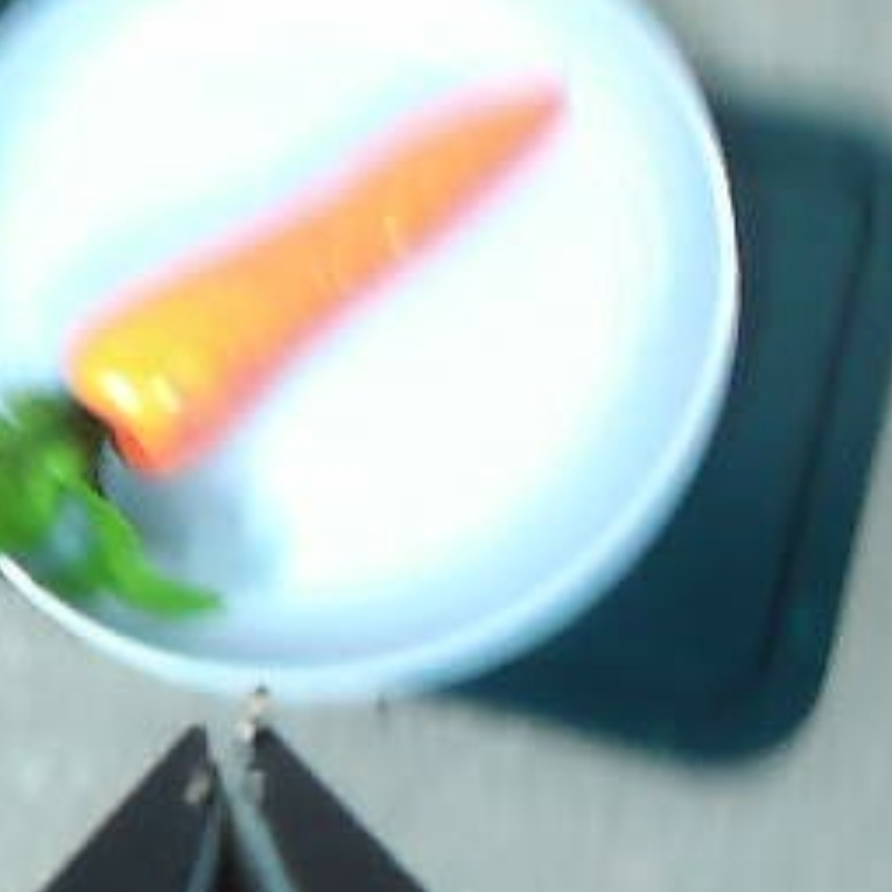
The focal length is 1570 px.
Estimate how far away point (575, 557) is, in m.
0.35
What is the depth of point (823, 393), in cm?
37.7
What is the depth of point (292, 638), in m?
0.37
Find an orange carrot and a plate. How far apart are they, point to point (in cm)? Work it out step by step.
Orange carrot: at (180, 362), depth ≈ 35.9 cm
Plate: at (466, 459), depth ≈ 38.3 cm
Gap in the image plane ≈ 7.3 cm
Depth gap = 38.3 − 35.9 = 2.4 cm
Distance = √(gap in the image plane² + depth gap²) = √(7.3² + 2.4²) = 7.7 cm
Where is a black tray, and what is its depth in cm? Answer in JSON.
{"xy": [701, 659], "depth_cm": 36.5}
